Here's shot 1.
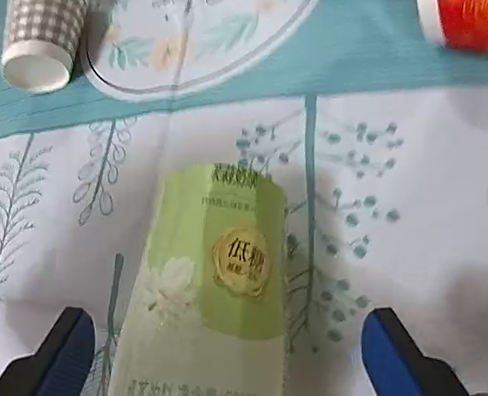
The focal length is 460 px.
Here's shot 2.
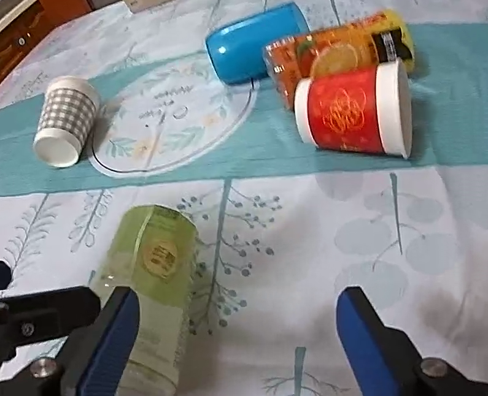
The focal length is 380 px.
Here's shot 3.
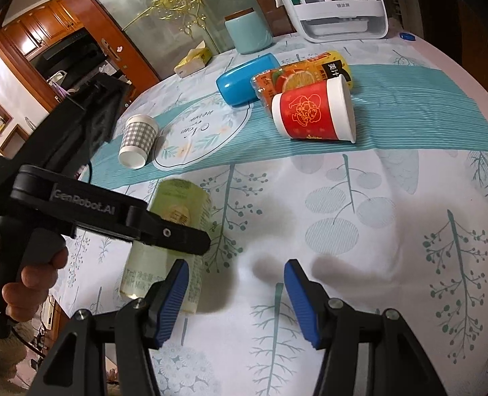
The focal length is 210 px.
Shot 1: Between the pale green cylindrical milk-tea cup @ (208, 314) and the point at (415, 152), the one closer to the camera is the pale green cylindrical milk-tea cup @ (208, 314).
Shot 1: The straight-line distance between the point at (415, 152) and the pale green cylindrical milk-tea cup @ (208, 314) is 12 centimetres.
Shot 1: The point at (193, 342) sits 14 centimetres from the camera.
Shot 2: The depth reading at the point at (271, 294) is 23 centimetres.
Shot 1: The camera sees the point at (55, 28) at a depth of 29 centimetres.
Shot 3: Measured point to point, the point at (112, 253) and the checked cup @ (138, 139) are 19 centimetres apart.
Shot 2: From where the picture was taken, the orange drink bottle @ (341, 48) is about 28 centimetres away.
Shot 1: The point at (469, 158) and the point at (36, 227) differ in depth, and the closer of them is the point at (469, 158).
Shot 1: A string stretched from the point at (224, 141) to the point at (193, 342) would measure 13 centimetres.
